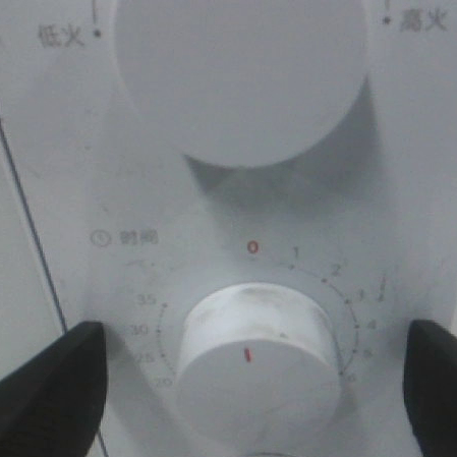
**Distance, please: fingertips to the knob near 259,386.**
1.3 centimeters

